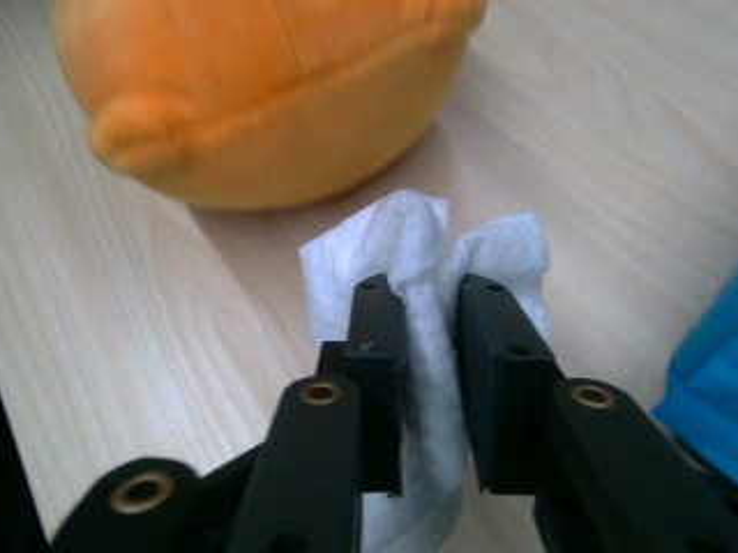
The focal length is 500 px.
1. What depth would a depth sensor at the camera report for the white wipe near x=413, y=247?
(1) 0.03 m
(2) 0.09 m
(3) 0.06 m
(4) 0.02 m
2
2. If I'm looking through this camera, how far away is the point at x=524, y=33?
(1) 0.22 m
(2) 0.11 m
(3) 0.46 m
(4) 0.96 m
1
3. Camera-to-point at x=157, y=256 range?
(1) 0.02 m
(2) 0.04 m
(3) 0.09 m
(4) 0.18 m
4
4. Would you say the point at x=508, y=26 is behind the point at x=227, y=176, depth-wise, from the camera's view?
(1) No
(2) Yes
2
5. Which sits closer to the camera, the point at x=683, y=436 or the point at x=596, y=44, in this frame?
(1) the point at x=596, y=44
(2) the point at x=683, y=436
2
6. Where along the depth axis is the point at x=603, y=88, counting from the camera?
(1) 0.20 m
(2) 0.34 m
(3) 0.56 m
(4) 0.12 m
1
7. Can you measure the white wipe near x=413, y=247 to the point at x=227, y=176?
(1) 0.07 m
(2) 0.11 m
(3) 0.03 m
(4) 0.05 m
1
